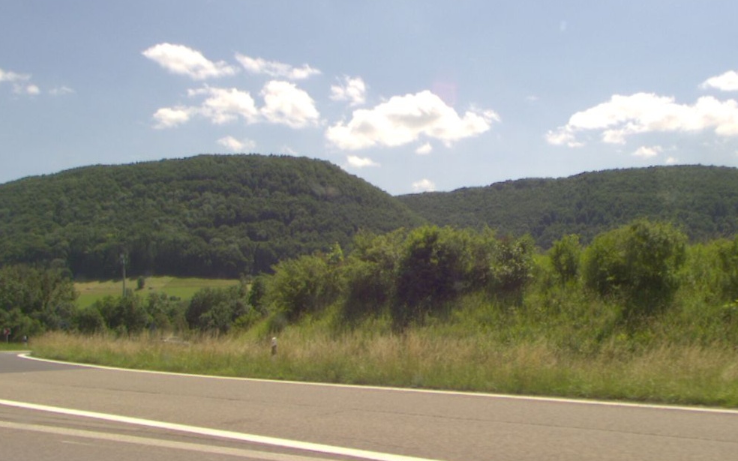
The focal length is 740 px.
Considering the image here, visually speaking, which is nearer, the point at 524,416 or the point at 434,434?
the point at 434,434

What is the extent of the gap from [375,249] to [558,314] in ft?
32.2

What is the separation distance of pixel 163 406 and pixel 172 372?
8.78 meters

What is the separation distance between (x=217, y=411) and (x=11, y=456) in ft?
13.5

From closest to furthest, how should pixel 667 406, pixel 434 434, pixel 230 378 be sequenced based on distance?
pixel 434 434 → pixel 667 406 → pixel 230 378

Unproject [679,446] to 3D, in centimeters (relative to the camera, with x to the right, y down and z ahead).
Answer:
(359, 239, 819)

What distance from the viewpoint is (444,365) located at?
52.4 feet

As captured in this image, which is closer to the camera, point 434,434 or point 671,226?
point 434,434

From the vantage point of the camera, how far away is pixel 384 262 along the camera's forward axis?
33915 mm

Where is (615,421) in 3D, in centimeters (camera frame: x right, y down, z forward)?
(355, 264, 1027)

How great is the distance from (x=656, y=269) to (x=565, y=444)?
65.9ft

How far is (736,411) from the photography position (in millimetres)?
11053

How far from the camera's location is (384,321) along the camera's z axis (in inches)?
1225

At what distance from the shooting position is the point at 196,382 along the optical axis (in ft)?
56.9

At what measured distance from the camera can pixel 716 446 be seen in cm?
812

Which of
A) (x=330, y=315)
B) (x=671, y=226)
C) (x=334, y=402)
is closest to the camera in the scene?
(x=334, y=402)

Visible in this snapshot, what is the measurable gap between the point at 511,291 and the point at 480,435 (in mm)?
21719

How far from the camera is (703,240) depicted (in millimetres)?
28351

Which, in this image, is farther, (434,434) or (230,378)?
(230,378)

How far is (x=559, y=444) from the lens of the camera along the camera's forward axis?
831 cm

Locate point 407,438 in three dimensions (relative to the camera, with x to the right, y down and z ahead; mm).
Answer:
(476, 2439, 8789)

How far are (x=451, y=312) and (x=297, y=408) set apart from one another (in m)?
18.8

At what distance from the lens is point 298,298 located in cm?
3815
